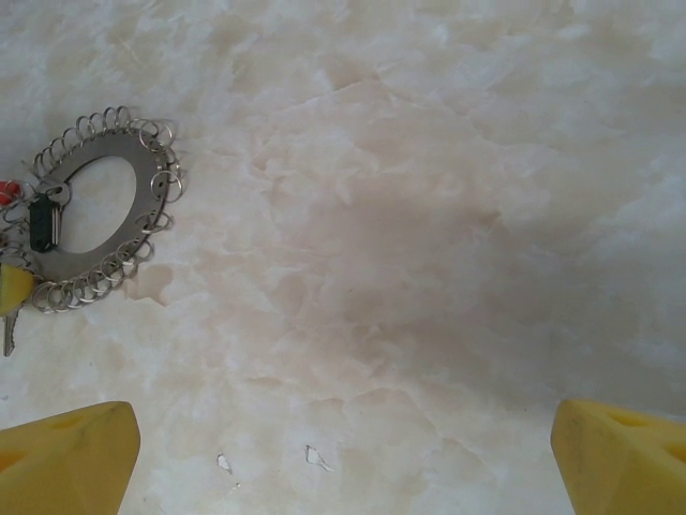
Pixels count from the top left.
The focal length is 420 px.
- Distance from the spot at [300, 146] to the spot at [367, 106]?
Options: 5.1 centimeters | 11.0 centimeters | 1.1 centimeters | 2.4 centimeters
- 5.1 centimeters
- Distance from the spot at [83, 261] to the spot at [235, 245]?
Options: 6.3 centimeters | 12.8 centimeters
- 12.8 centimeters
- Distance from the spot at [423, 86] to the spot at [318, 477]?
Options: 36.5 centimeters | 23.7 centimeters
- 23.7 centimeters
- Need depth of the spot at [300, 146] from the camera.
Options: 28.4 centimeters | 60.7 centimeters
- 28.4 centimeters
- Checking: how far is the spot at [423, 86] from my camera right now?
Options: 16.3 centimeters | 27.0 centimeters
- 27.0 centimeters
